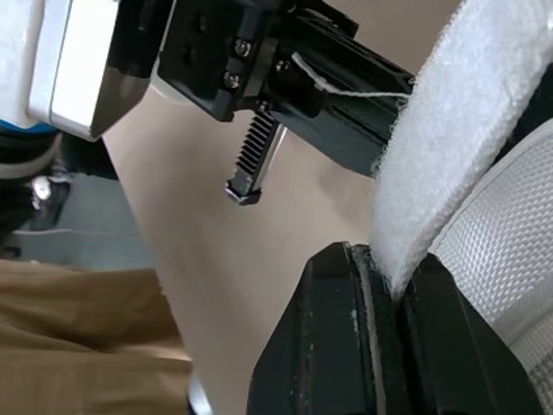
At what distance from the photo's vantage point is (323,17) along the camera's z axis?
0.171 meters

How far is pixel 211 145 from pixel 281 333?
0.231 m

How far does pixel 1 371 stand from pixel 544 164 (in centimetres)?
71.7

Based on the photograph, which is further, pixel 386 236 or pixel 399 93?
pixel 399 93

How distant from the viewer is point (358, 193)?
205 millimetres

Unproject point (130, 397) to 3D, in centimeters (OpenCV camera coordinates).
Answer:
(-20.6, 26.9, 75.1)

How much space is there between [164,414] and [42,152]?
23.54 inches

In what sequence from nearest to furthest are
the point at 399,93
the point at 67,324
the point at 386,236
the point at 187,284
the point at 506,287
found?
the point at 386,236, the point at 506,287, the point at 399,93, the point at 187,284, the point at 67,324

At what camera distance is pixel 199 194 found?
29.1 centimetres

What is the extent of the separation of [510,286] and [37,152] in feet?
0.826

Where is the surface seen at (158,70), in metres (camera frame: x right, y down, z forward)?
(-0.035, -0.041, 0.157)

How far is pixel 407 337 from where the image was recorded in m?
0.064

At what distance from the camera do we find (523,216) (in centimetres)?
10.9

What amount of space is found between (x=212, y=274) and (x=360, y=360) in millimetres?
213

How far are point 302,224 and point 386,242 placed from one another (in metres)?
0.152

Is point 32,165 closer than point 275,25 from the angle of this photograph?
No

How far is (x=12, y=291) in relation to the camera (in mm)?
779

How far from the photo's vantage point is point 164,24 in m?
0.145

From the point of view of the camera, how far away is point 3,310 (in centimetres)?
75.0

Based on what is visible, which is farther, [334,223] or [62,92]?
[334,223]

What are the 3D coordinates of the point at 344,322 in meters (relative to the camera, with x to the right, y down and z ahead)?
(0.009, 0.015, 0.065)

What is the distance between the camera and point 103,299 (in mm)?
861

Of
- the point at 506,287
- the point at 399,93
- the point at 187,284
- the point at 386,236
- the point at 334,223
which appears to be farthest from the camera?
the point at 187,284
